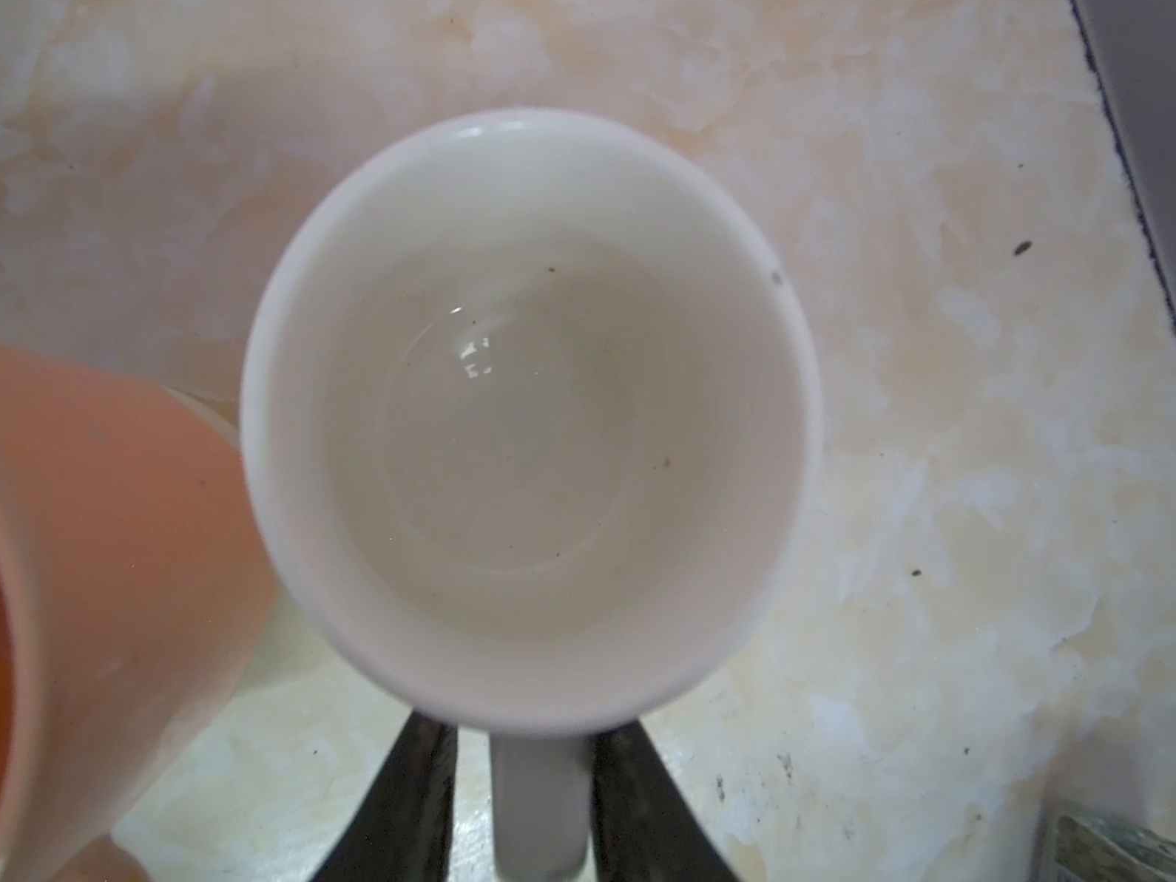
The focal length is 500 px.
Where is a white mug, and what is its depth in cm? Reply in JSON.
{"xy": [535, 418], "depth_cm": 15.6}
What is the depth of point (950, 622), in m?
0.163
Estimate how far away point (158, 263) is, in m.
0.150
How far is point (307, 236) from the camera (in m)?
0.068
